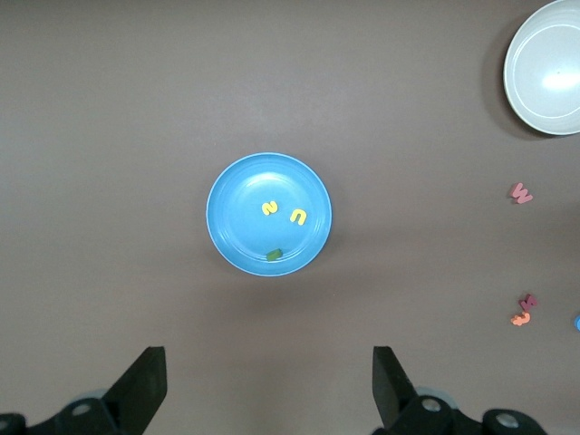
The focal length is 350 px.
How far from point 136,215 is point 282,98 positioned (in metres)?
0.303

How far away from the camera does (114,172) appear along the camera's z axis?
1.845 ft

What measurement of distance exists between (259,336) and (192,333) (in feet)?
0.382

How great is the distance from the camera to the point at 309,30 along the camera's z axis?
534 millimetres

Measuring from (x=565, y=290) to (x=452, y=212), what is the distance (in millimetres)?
254

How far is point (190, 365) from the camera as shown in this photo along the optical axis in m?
0.617

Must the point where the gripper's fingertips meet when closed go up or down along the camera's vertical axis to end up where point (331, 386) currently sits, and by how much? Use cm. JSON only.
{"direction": "down", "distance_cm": 23.5}

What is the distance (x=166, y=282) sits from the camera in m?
0.593

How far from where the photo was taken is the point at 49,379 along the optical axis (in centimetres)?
61.6

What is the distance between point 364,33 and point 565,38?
1.017 feet

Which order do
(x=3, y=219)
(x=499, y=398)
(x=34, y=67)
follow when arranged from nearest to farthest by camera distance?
(x=34, y=67), (x=3, y=219), (x=499, y=398)

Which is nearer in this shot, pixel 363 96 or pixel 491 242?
pixel 363 96

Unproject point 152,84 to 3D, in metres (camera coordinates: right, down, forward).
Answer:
(-0.218, -0.212, 0.542)

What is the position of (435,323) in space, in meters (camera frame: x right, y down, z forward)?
(0.251, 0.181, 0.615)

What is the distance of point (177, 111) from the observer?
54.9cm

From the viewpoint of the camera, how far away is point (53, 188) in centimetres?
56.4

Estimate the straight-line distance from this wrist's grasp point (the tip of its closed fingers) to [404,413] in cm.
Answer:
7.6

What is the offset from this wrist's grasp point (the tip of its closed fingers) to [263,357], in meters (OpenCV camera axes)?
(-0.042, 0.178, 0.453)

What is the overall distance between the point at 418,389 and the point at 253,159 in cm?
50.2

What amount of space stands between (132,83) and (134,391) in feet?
1.764

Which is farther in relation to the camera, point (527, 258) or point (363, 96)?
point (527, 258)

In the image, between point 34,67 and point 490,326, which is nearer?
point 34,67

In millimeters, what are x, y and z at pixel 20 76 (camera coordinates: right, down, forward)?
(-419, -223, 536)

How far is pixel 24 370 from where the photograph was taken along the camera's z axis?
612 mm

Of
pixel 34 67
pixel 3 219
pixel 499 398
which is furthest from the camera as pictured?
pixel 499 398

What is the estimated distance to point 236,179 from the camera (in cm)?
56.0

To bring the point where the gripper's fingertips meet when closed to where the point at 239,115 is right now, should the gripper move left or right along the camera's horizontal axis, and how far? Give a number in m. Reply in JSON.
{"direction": "left", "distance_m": 0.073}
